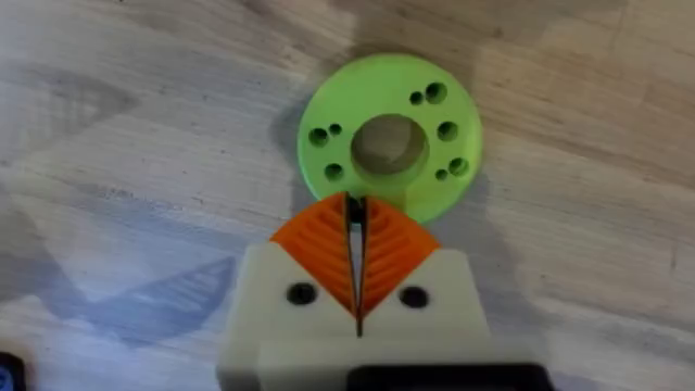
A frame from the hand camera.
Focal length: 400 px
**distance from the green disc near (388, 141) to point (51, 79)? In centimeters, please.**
17.2 cm

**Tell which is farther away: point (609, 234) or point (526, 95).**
point (609, 234)

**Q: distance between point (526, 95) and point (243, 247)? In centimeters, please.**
17.6 cm

